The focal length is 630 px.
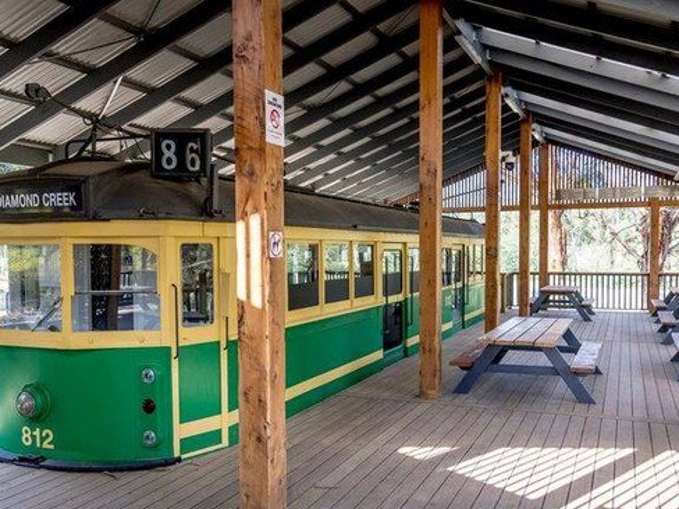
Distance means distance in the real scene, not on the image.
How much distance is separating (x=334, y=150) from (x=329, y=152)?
5.1 inches

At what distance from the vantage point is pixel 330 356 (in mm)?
6487

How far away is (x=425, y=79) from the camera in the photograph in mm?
6384

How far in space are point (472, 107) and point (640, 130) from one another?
12.2 ft

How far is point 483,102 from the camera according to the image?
13.0 meters

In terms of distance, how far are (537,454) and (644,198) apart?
1201 cm

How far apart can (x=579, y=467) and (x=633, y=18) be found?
4.19 meters

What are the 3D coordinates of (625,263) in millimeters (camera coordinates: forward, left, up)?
(28094, -13170, -416)

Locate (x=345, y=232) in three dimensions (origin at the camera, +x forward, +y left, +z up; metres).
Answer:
(6.78, -0.07, 0.23)

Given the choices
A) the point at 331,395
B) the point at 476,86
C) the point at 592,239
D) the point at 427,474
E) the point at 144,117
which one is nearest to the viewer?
the point at 427,474

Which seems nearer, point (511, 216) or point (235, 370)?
point (235, 370)

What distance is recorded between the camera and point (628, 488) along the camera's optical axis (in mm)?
3950

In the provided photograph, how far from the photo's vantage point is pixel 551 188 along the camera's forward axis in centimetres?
1637

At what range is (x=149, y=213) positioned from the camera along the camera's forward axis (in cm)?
443

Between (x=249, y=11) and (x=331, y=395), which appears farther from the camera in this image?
(x=331, y=395)

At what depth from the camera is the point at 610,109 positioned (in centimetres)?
997

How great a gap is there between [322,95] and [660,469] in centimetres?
799

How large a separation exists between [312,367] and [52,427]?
234 cm

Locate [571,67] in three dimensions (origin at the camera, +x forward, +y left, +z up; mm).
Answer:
(8204, -3098, 2505)

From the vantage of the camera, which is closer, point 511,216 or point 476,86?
point 476,86

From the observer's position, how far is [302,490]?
4077mm

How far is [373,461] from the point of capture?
4.59 meters

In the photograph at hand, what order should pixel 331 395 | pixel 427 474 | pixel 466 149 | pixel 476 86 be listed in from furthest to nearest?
1. pixel 466 149
2. pixel 476 86
3. pixel 331 395
4. pixel 427 474
